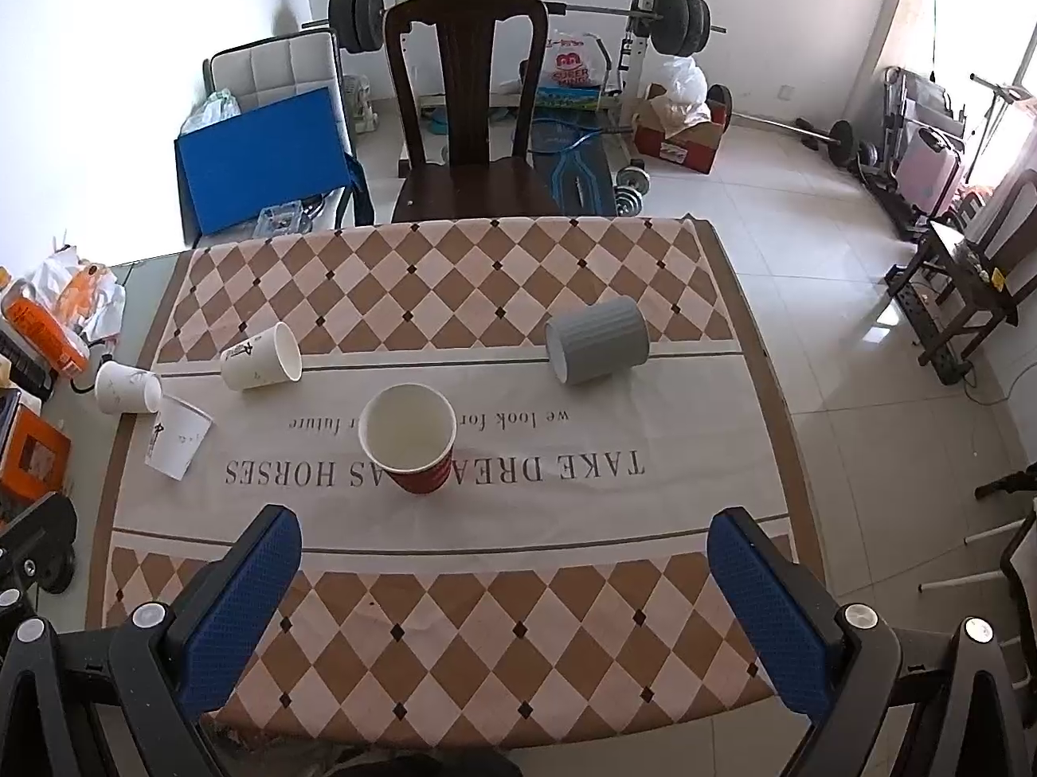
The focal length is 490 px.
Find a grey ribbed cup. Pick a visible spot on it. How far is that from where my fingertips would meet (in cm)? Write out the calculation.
Where the fingertips would meet: at (506, 505), depth ≈ 12.9 cm
Grey ribbed cup: at (596, 341), depth ≈ 52.4 cm
Forward = object depth - fingertip depth = 52.4 - 12.9 = 39.5 cm
Right of the fingertips ≈ 10.1 cm
Down from the fingertips ≈ -6.8 cm
Total distance = sqrt(forward^2 + right^2 + down^2) = sqrt(39.5^2 + 10.1^2 + (-6.8)^2) = 41.3 cm
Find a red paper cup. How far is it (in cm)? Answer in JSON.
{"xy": [407, 427], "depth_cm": 46.5}
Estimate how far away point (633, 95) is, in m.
1.996
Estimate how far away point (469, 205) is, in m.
1.249
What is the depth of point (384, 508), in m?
0.497
